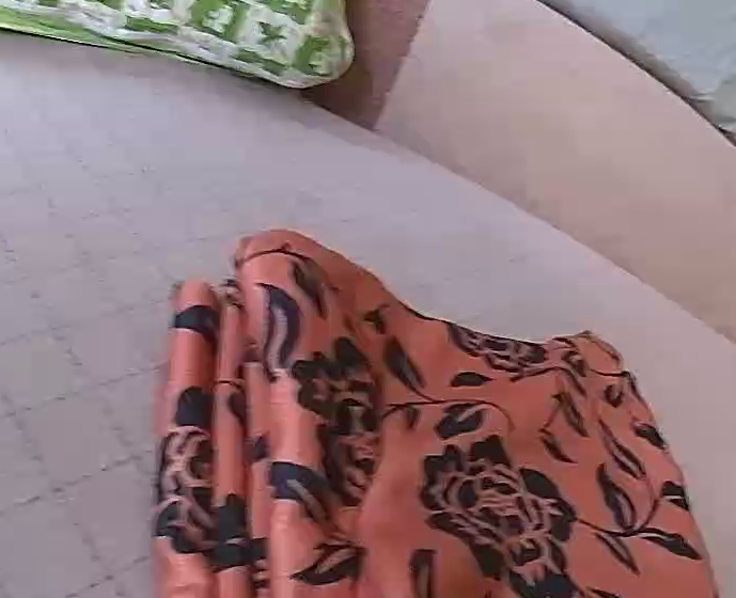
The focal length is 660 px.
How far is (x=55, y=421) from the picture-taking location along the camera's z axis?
20.4 cm

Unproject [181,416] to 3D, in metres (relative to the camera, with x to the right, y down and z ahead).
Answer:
(-0.064, 0.039, 0.216)

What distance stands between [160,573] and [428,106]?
1.632ft

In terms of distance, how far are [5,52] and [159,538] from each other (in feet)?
1.451

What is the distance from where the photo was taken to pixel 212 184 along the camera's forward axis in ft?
1.278

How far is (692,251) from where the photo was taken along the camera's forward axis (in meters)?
0.658

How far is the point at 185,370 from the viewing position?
0.756 ft

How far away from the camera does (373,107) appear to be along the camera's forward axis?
1.917 feet

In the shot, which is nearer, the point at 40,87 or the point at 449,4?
the point at 40,87

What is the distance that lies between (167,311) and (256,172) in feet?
0.590

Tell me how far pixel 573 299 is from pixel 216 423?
0.378m

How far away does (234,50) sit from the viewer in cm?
53.5

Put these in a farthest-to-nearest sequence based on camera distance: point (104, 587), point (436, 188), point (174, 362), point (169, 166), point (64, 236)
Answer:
point (436, 188), point (169, 166), point (64, 236), point (174, 362), point (104, 587)

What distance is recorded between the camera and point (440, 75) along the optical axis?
57.9 cm

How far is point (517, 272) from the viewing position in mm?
500

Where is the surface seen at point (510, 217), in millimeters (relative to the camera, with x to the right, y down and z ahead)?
(132, -80, 605)

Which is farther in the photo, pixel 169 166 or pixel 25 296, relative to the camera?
pixel 169 166

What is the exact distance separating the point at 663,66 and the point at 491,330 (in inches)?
19.77

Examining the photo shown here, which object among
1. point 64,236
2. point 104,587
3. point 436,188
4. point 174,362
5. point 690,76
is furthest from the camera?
point 690,76

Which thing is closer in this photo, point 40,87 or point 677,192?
point 40,87

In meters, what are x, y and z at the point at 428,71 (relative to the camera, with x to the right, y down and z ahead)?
(0.058, -0.211, 0.577)

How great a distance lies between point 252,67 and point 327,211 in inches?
8.25

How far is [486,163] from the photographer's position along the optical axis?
0.601m
